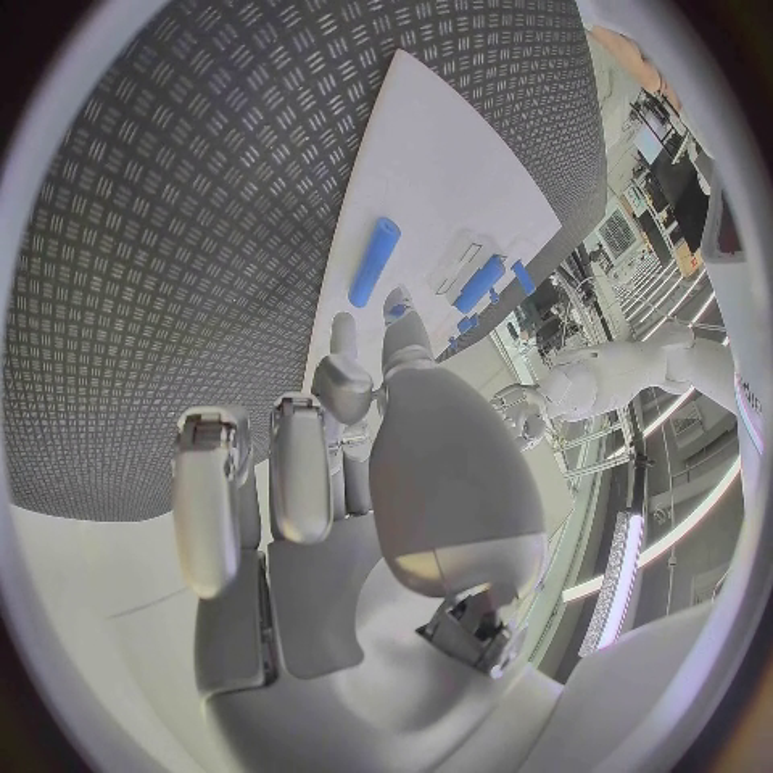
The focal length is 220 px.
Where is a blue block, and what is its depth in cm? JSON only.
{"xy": [385, 234], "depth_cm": 10.5}
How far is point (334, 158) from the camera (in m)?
0.074
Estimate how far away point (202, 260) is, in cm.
7.3
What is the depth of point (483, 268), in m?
0.189
